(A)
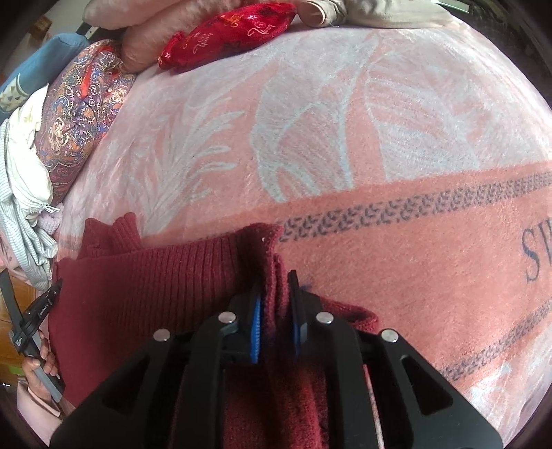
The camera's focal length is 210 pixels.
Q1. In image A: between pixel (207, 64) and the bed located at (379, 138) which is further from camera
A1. Pixel (207, 64) lies farther out.

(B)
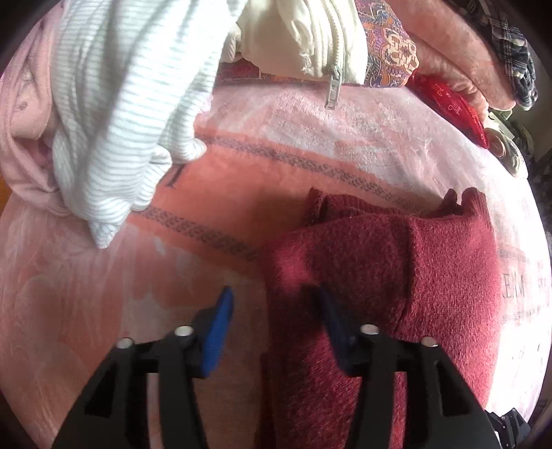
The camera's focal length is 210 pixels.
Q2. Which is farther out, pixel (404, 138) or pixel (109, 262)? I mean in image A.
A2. Pixel (109, 262), it's more distant.

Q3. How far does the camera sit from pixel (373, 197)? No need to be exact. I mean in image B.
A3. Roughly 0.19 m.

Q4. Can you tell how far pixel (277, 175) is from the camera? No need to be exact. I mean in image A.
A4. The depth is 0.14 m.

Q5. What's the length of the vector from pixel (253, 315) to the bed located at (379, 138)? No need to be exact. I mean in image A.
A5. 0.14 m

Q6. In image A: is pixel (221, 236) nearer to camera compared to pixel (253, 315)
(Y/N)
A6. N

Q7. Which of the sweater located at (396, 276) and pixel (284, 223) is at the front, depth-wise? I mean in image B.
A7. That's the sweater located at (396, 276).

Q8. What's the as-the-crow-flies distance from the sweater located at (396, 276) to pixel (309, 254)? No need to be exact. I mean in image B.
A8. roughly 0.06 m

